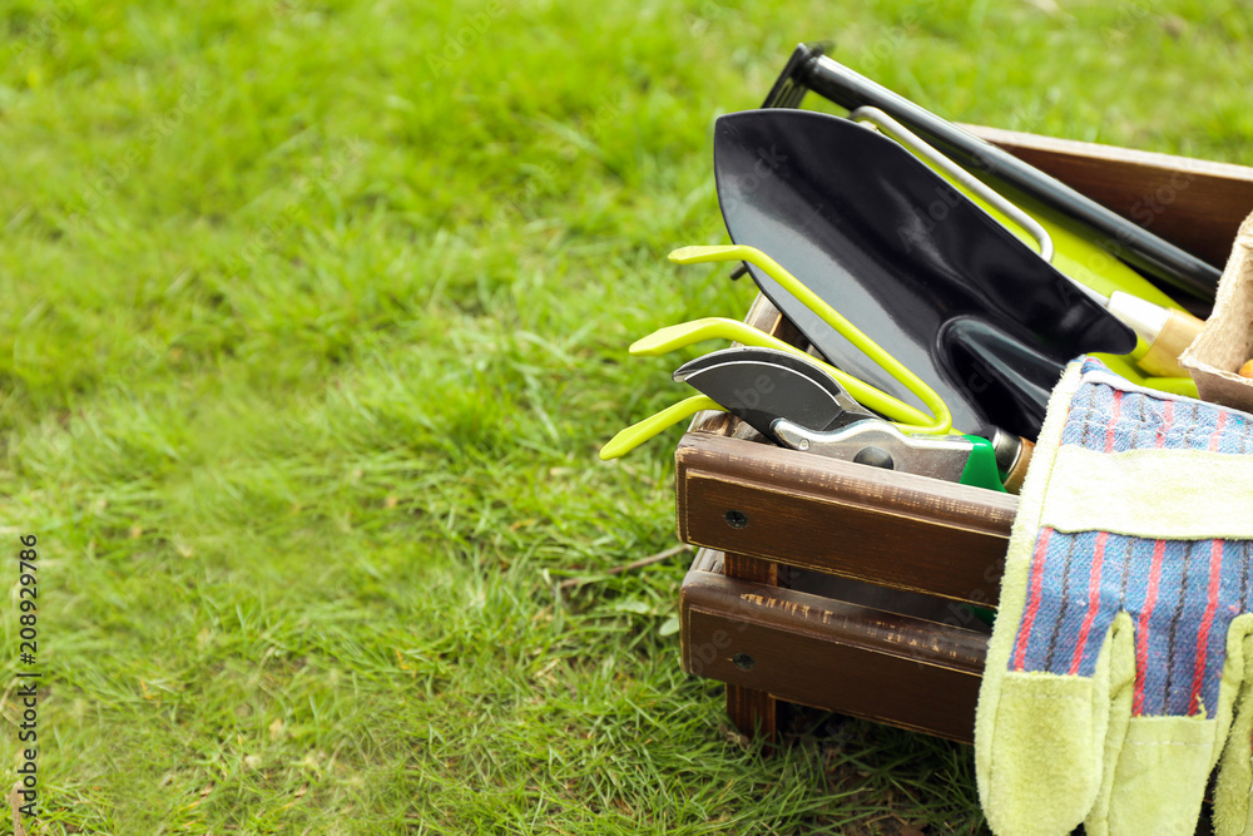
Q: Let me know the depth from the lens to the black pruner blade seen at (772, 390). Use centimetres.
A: About 53.8 cm
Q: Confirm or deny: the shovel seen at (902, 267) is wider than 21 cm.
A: No
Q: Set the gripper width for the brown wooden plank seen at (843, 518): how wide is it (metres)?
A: About 0.042 m
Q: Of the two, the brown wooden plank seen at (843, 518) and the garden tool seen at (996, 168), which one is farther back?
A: The garden tool
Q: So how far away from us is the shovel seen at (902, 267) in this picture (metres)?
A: About 0.643 m
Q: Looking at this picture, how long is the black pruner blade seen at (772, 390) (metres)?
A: About 0.079 m
